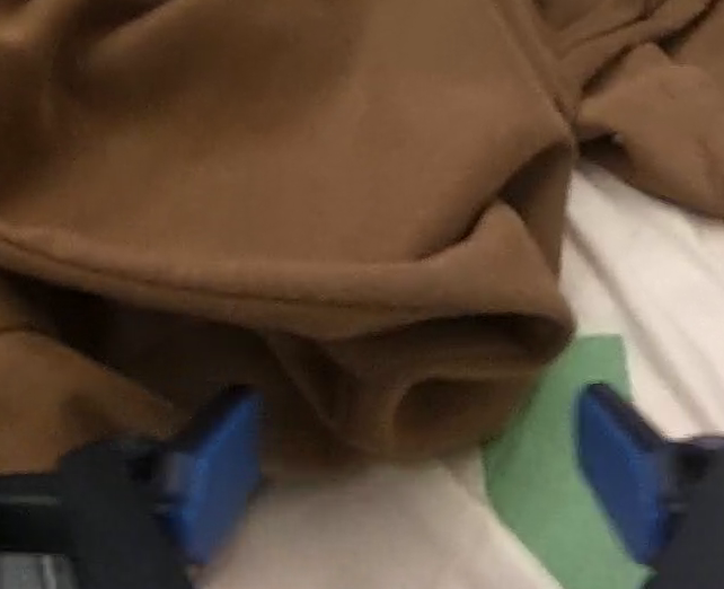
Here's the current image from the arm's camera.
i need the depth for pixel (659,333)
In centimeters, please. about 22.3 centimeters
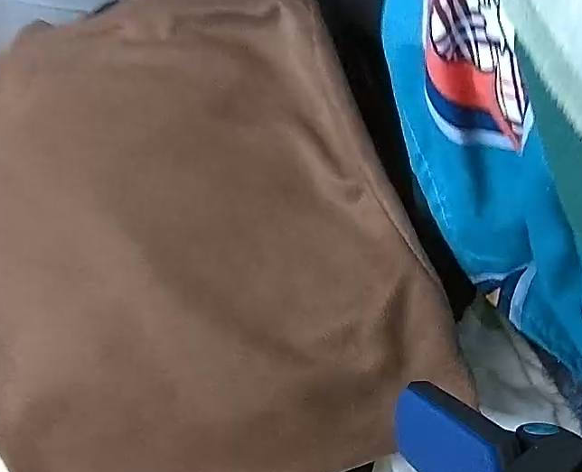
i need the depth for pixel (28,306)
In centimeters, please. about 36.1 centimeters
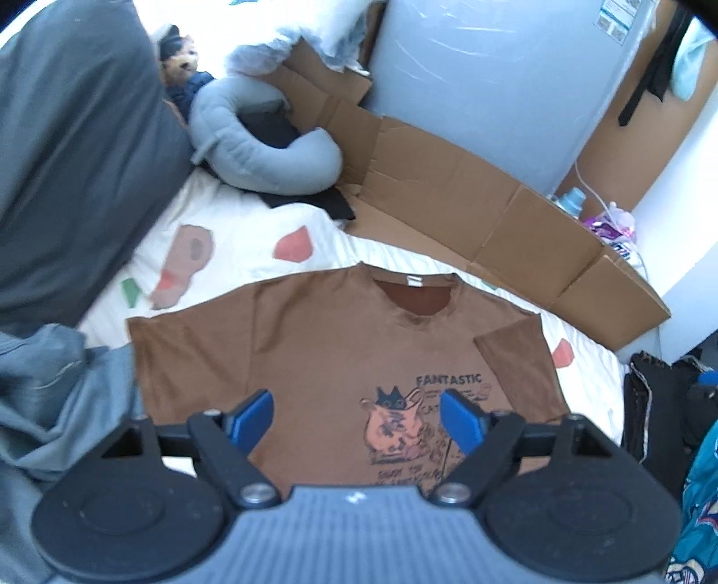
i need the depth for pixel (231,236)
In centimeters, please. about 45.9 centimeters
